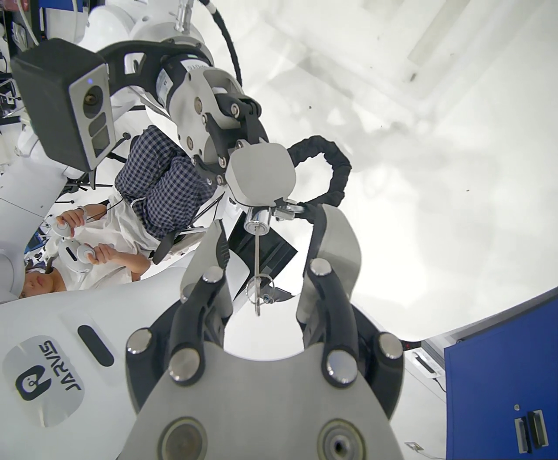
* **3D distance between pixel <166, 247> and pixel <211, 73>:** 91 cm
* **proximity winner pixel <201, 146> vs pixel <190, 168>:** pixel <201, 146>
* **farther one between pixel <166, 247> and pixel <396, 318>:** pixel <166, 247>
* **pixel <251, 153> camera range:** 14 cm
